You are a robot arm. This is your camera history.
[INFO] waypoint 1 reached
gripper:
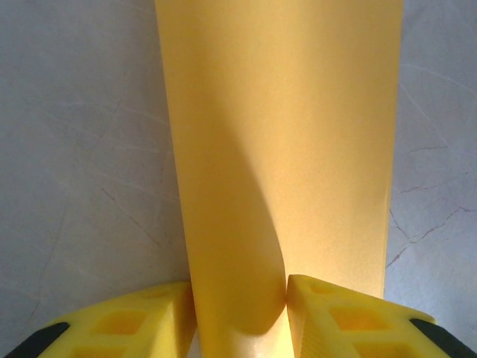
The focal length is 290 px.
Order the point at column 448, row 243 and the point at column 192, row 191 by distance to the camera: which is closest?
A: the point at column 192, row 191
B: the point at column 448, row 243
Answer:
A
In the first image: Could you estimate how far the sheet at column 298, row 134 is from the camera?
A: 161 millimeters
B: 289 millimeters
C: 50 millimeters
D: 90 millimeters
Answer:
D
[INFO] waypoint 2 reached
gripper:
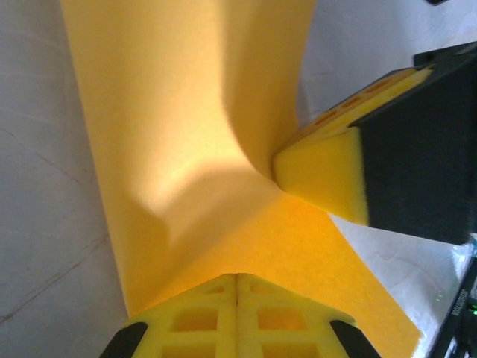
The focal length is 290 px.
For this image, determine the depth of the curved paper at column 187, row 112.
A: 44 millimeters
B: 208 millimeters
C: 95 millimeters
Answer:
C
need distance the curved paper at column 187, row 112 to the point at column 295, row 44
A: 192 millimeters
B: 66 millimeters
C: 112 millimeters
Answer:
B
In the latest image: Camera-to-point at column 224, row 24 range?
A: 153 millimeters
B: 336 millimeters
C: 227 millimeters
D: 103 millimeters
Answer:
D
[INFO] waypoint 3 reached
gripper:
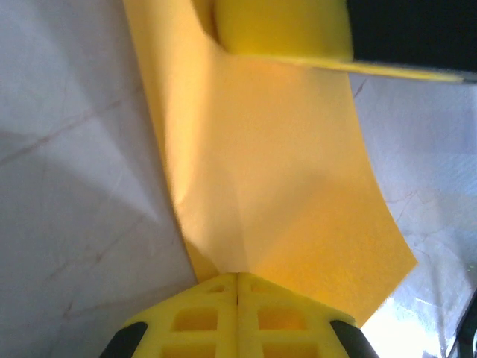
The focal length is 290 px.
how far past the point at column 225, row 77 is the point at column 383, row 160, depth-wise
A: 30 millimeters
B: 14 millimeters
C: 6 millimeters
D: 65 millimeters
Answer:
D
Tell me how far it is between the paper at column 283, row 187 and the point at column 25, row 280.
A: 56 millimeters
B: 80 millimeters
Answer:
B
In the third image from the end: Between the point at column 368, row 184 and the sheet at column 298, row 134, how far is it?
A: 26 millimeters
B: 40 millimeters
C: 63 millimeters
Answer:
B
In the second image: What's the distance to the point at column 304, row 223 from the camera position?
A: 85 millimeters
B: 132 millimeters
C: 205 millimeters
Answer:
B
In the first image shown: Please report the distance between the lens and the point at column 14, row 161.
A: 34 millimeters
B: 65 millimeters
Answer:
B
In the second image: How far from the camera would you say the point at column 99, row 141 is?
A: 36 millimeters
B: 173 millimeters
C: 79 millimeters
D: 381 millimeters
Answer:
C
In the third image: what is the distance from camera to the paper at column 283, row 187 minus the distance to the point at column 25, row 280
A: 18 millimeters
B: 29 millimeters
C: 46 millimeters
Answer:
C
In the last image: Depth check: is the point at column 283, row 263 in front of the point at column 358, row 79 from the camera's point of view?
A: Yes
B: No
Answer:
A
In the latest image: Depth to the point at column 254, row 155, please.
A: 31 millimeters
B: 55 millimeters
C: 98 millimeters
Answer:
C
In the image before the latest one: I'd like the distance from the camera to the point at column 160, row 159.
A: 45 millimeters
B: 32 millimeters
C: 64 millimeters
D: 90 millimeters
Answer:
D
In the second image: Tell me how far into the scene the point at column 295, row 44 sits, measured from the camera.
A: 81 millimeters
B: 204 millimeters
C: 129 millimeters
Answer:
C
